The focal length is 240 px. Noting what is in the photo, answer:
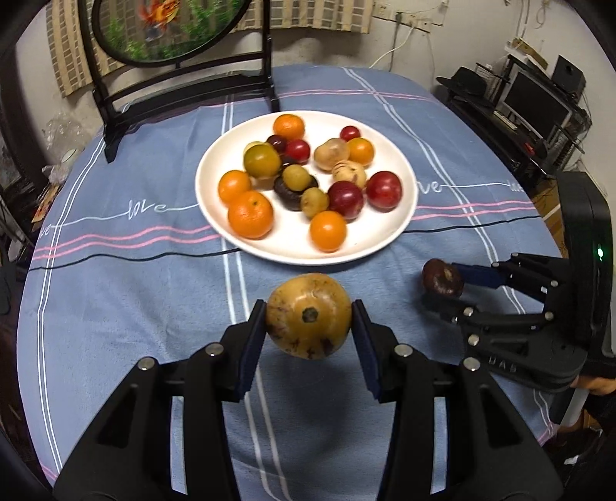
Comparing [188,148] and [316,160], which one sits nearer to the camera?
[316,160]

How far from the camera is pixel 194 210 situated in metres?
0.251

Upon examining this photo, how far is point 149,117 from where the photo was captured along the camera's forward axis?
1.137ft

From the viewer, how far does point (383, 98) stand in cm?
41.4

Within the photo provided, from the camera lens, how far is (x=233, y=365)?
0.072 m

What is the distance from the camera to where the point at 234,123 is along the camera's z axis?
35.7cm

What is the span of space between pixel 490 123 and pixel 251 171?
1.124 m

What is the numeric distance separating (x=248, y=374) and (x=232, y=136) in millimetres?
293

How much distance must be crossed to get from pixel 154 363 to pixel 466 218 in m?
0.341

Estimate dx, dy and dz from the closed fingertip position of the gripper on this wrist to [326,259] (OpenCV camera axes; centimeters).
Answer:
(1.5, -2.2, 6.0)

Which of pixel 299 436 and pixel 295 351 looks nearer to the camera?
pixel 295 351

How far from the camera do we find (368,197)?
9.69 inches

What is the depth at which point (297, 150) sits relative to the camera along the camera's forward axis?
0.273 meters

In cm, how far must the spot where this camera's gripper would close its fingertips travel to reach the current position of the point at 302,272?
9.1

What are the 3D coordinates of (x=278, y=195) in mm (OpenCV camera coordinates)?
(-30, -50, 239)

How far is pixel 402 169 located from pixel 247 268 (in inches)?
8.53

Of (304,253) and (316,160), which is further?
(316,160)

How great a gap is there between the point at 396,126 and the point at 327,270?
0.983 feet

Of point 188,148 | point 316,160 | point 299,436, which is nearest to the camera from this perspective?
point 299,436

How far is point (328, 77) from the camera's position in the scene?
45.9cm

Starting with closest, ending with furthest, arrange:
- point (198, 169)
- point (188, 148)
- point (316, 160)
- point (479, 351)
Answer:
point (479, 351) → point (198, 169) → point (316, 160) → point (188, 148)

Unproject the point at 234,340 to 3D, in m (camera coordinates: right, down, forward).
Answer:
(-0.029, 0.038, 0.085)

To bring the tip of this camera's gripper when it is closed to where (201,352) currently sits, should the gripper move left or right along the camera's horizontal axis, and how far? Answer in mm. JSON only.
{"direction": "left", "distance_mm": 38}

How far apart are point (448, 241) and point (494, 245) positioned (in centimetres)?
8.3

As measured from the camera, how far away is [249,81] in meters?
0.374

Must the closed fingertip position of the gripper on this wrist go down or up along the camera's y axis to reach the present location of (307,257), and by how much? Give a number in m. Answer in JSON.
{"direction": "up", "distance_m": 0.023}

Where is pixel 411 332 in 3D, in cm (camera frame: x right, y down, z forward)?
(9.5, 8.1, 19.1)
